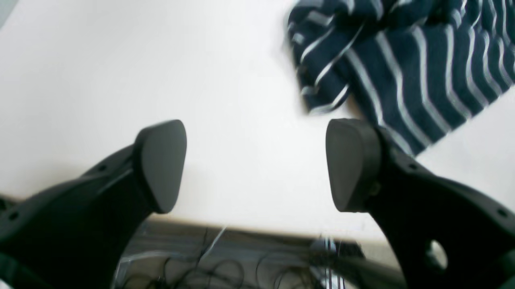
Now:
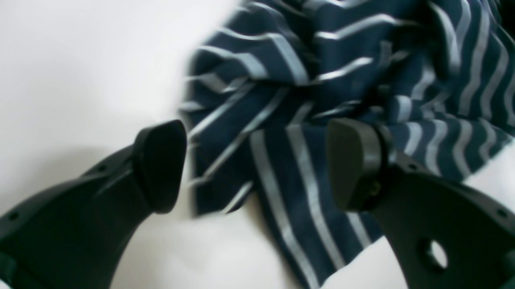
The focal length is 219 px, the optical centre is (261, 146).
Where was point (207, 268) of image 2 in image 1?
[293, 155]
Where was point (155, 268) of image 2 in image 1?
[256, 149]
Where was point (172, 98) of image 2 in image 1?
[278, 42]
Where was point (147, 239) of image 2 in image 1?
[252, 129]
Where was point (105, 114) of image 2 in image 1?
[233, 48]
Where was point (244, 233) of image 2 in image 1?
[323, 136]
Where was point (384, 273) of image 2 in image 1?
hidden
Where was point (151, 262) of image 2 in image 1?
[253, 144]
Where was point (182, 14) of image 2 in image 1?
out of view
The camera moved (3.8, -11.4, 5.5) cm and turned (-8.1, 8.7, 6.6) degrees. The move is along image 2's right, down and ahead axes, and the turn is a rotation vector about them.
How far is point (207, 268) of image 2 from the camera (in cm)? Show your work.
Same point in image 1: (293, 155)
Lens distortion: small
Corrected for the turn = (293, 155) rotated by (8.1, -8.7, -6.6) degrees = (259, 122)
Shift in y = 122 - 268 = -146 px
Pixels from centre = 122 - 146 = -24 px
Depth = (focal length × move down - pixels from centre × move ahead) / shift = (219 × (-11.4) - (-24) × 5.5) / (-146) = (-2496.6 - (-132)) / (-146) = -2364.6 / (-146) = 16.2 cm
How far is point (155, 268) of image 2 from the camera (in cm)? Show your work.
Same point in image 1: (256, 149)
Lens distortion: small
Corrected for the turn = (256, 149) rotated by (8.1, -8.7, -6.6) degrees = (221, 120)
Shift in y = 120 - 268 = -148 px
Pixels from centre = 120 - 146 = -26 px
Depth = (focal length × move down - pixels from centre × move ahead) / shift = (219 × (-11.4) - (-26) × 5.5) / (-148) = (-2496.6 - (-143)) / (-148) = -2353.6 / (-148) = 15.9 cm
